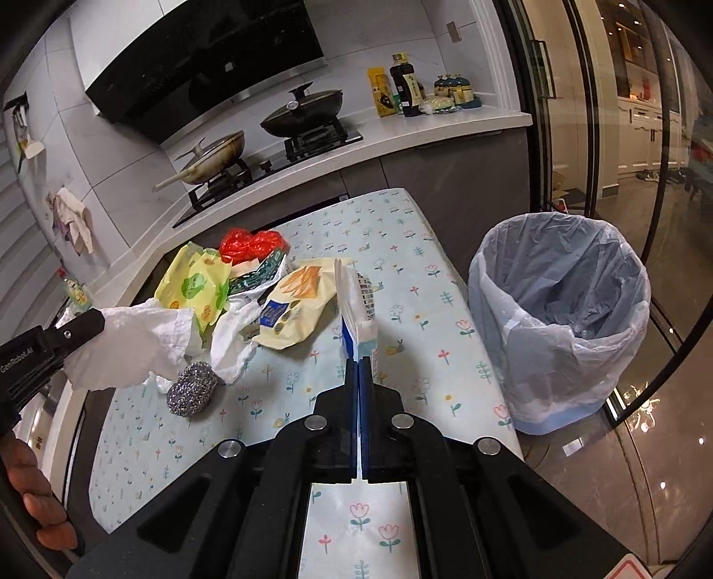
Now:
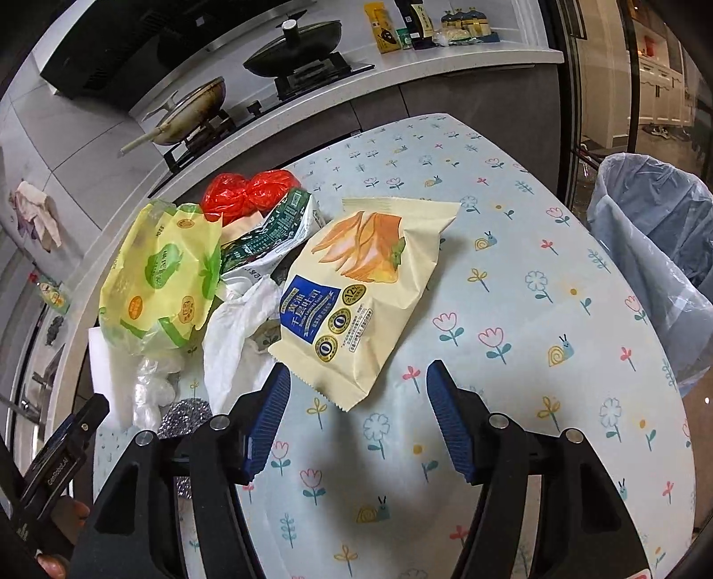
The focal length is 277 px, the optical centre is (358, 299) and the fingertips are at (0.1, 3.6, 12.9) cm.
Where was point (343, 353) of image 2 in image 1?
[285, 328]
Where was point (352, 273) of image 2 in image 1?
[297, 296]
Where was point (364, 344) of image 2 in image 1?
[295, 323]
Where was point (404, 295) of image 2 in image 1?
[317, 302]
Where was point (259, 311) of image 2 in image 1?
[246, 318]
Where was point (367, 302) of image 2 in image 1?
[299, 305]
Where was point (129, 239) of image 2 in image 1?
[173, 266]
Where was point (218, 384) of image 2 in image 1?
[217, 354]
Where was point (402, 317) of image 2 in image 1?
[315, 315]
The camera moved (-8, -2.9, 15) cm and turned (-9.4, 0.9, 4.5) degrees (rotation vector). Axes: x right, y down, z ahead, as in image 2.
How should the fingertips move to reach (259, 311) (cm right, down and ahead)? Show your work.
Match in image 1: (246, 318)
Lens distortion: too large to triangulate
Depth by eye ≈ 18.6 cm
Right of the camera ≈ -7.0 cm
Down from the camera ≈ 0.9 cm
From the fingertips = (right, down, depth) − fingertips = (-7.0, 0.9, 18.6) − (0.1, 3.6, 12.9) = (-7.1, -2.7, 5.7) cm
Between the fingers? no
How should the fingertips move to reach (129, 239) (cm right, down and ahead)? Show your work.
Match in image 1: (173, 266)
Lens distortion: too large to triangulate
Depth by eye ≈ 18.9 cm
Right of the camera ≈ -21.5 cm
Down from the camera ≈ -5.6 cm
From the fingertips = (right, down, depth) − fingertips = (-21.5, -5.6, 18.9) − (0.1, 3.6, 12.9) = (-21.6, -9.2, 6.0) cm
Between the fingers? no
